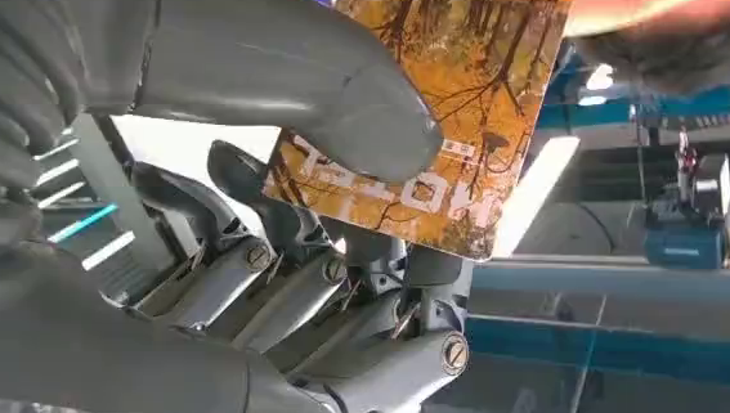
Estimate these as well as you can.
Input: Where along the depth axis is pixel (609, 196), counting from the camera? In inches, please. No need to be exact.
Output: Approx. 122 inches
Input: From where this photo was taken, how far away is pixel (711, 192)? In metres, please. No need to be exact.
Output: Approx. 1.73 metres
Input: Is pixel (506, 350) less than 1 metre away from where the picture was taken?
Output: No
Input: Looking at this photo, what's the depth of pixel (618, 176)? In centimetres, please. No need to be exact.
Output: Approx. 313 centimetres
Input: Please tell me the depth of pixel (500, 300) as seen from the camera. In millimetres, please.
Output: Approx. 2524 millimetres
